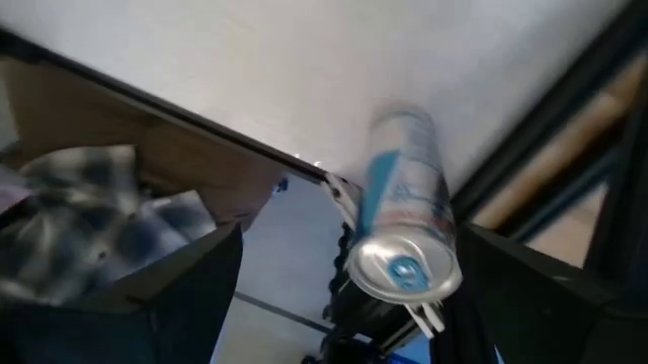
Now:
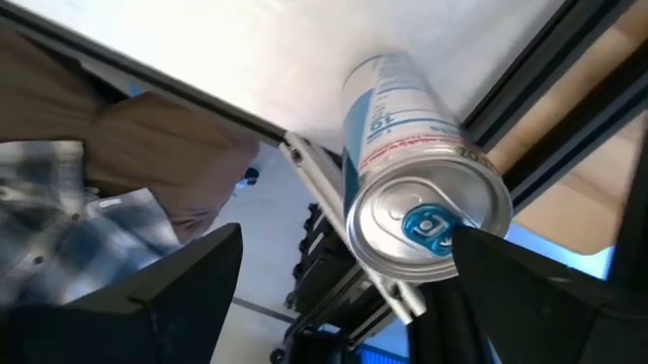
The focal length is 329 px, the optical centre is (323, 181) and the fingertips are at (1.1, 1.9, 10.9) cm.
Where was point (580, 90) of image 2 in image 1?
[579, 142]
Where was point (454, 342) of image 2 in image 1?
[465, 354]
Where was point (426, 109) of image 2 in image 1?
[431, 189]
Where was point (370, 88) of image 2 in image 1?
[396, 148]
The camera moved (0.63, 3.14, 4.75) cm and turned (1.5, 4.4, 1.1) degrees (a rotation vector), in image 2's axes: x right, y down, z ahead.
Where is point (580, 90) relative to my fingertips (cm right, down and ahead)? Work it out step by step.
Match in image 1: (579, 142)
Lens distortion: small
Corrected for the turn = (579, 142) rotated by (-1.5, -4.4, -1.1) degrees = (539, 148)
Shift in y = 148 - 90 = 58 px
Pixels from centre = 148 - 181 = -33 px
Depth = (focal length · move down - pixels from centre · move ahead) / shift = (329 · 3.14 - (-33) · 4.75) / 58 = (1033.06 - (-156.75)) / 58 = 1189.81 / 58 = 20.5 cm
Right of the camera ≈ 16.3 cm
Down from the camera ≈ -5.8 cm
From the fingertips = (right, down, depth) - fingertips = (16.3, -5.8, 20.5) - (1.1, 1.9, 10.9) = (15.2, -7.7, 9.6) cm
Is that point where the fingertips would close? no
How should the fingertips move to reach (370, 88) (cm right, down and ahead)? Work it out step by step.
Match in image 1: (396, 148)
Lens distortion: small
Corrected for the turn = (396, 148) rotated by (-1.5, -4.4, -1.1) degrees = (369, 156)
Shift in y = 156 - 88 = 68 px
Pixels from centre = 156 - 181 = -25 px
Depth = (focal length · move down - pixels from centre · move ahead) / shift = (329 · 3.14 - (-25) · 4.75) / 68 = (1033.06 - (-118.75)) / 68 = 1151.81 / 68 = 16.9 cm
Right of the camera = (x - centre x) · depth / focal length = (370 - 323) · 16.9 / 329 = 2.4 cm
Down from the camera = (y - centre y) · depth / focal length = (88 - 181) · 16.9 / 329 = -4.8 cm
From the fingertips = (right, down, depth) - fingertips = (2.4, -4.8, 16.9) - (1.1, 1.9, 10.9) = (1.3, -6.7, 6.0) cm
Is that point where the fingertips would close? no
